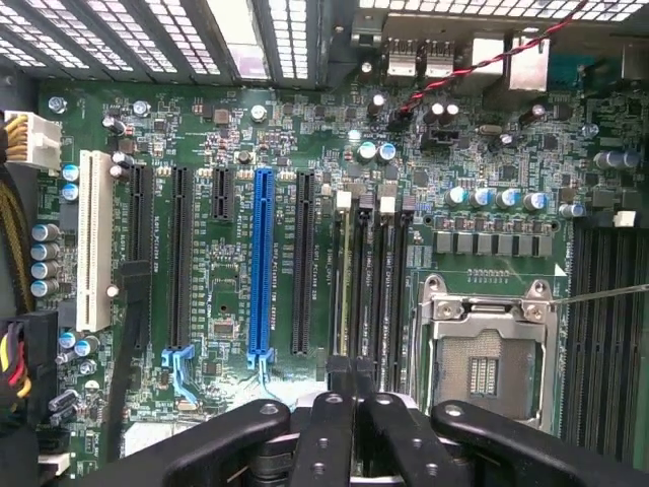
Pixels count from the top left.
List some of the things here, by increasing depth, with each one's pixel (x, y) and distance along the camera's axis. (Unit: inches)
1. white power connector: [44, 136], 7.1 in
2. black PCIe slot: [362, 209], 7.3 in
3. white PCI slot: [95, 182], 7.4 in
4. silver capacitor: [112, 124], 7.4 in
5. silver capacitor: [45, 232], 7.6 in
6. black PCIe slot: [141, 180], 7.6 in
7. black PCIe slot: [182, 178], 7.6 in
8. silver capacitor: [48, 251], 7.7 in
9. silver capacitor: [49, 269], 7.7 in
10. blue PCIe slot: [264, 197], 7.7 in
11. black RAM slot: [222, 181], 7.7 in
12. silver capacitor: [454, 197], 7.7 in
13. silver capacitor: [532, 201], 7.8 in
14. silver capacitor: [66, 415], 7.8 in
15. silver capacitor: [67, 398], 7.8 in
16. black PCIe slot: [304, 232], 7.9 in
17. black PCIe slot: [337, 274], 8.0 in
18. green motherboard: [281, 232], 8.0 in
19. black PCIe slot: [399, 302], 8.0 in
20. black RAM slot: [599, 412], 8.2 in

